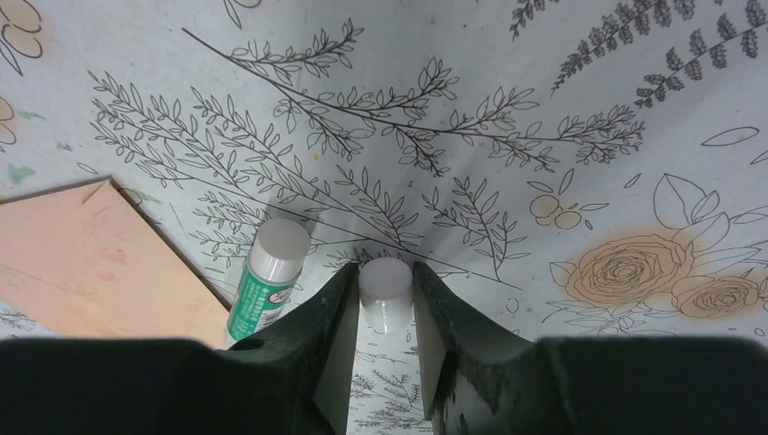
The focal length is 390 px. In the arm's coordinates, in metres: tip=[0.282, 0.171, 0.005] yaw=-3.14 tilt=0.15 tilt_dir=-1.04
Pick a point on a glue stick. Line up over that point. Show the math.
Glue stick: at (281, 244)
Going straight down, the gripper lands at: (385, 270)
Gap right in the picture ~ -0.032 m
Gap up in the picture ~ 0.023 m
Picture right, in the arm's axes = (cos(yaw), sin(yaw)) = (cos(-3.14), sin(-3.14)) = (-1.000, -0.002)
Picture up, in the arm's axes = (-sin(yaw), cos(yaw)) = (0.002, -1.000)
Move = gap right * picture right + gap up * picture up = -0.032 * (-1.000, -0.002) + 0.023 * (0.002, -1.000) = (0.032, -0.023) m
Goal = tip + move = (0.282, 0.171) + (0.032, -0.023) = (0.314, 0.148) m
Distance to move = sqrt(0.032**2 + (-0.023)**2) = 0.039 m
Lined up before the move (within 0.02 m)? 0.039 >= 0.02, so no
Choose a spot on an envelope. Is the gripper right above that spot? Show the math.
Envelope: at (94, 276)
Going straight down, the gripper lands at: (385, 270)
Gap right in the picture ~ -0.123 m
Gap up in the picture ~ -0.012 m
Picture right, in the arm's axes = (cos(yaw), sin(yaw)) = (cos(-3.14), sin(-3.14)) = (-1.000, -0.002)
Picture up, in the arm's axes = (-sin(yaw), cos(yaw)) = (0.002, -1.000)
Move = gap right * picture right + gap up * picture up = -0.123 * (-1.000, -0.002) + (-0.012) * (0.002, -1.000) = (0.123, 0.012) m
Goal = tip + move = (0.282, 0.171) + (0.123, 0.012) = (0.405, 0.183) m
Distance to move = sqrt(0.123**2 + 0.012**2) = 0.124 m
Lined up (within 0.02 m)? 0.124 >= 0.02, so no
